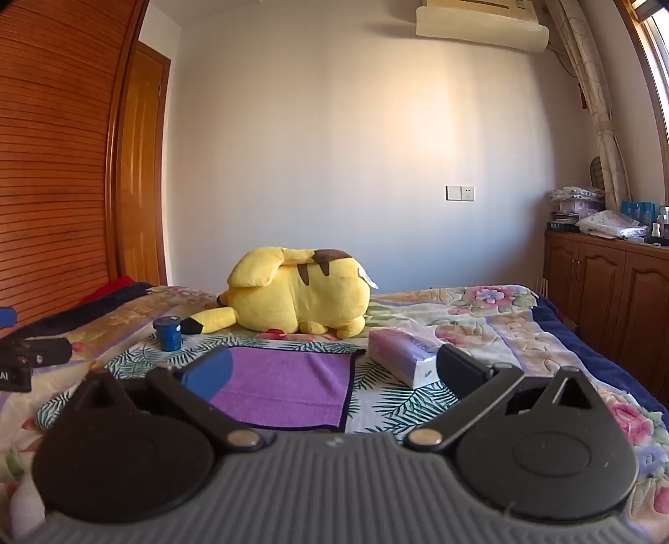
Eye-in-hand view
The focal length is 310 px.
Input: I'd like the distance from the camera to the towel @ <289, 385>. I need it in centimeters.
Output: The towel @ <289, 385> sits about 47.7 cm away.
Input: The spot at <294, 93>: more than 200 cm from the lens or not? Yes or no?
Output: no
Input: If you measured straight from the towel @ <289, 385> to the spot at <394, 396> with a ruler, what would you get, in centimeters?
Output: Around 16.9 cm.
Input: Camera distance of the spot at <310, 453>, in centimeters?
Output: It's 5.4 cm away.
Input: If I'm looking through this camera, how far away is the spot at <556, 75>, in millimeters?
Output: Looks like 1335 mm.
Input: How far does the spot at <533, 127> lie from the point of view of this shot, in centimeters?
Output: 145.4 cm.
